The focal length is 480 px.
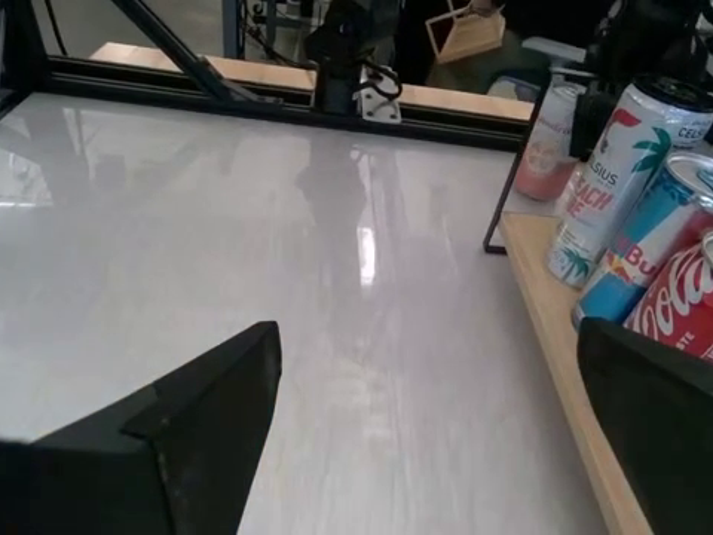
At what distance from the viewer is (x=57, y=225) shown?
42.3cm

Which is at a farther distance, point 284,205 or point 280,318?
point 284,205

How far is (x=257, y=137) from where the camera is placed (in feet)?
1.893

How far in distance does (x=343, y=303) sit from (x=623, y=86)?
283mm

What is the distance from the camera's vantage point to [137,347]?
342mm

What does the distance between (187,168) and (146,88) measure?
166 mm

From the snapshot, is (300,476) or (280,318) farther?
(280,318)

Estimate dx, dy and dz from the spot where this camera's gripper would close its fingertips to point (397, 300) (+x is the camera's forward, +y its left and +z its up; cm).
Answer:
(29.7, -1.8, -1.0)

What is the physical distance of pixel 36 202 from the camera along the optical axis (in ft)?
1.445

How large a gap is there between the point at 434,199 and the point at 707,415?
1.553 feet

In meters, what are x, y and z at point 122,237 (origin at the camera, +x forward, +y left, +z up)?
(0.422, 0.199, 0.026)

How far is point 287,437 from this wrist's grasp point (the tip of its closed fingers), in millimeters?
223

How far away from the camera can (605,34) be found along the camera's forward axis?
37.3 cm

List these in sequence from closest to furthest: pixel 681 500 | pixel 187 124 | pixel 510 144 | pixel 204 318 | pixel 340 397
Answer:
pixel 681 500 < pixel 340 397 < pixel 204 318 < pixel 187 124 < pixel 510 144

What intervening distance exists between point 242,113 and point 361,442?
0.449 m

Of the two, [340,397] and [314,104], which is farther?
[314,104]

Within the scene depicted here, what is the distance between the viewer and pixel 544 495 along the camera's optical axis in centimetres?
29.3

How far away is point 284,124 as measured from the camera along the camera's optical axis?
24.05 inches

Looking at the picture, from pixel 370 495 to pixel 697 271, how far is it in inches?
8.41

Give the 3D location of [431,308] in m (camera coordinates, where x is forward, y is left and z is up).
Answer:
(0.404, -0.064, -0.034)

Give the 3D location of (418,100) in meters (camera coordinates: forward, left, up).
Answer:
(0.704, -0.092, 0.246)

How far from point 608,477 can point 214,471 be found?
26.2 cm

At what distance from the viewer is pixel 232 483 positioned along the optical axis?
0.082 metres

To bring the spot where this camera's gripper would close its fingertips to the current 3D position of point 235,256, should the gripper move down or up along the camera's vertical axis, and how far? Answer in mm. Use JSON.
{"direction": "up", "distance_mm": 28}

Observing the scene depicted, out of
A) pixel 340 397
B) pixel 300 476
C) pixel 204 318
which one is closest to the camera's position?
pixel 300 476

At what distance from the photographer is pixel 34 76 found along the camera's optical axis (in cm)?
58.0

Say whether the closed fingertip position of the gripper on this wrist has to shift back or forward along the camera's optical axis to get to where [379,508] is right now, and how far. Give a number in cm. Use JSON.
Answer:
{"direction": "forward", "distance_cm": 17.0}
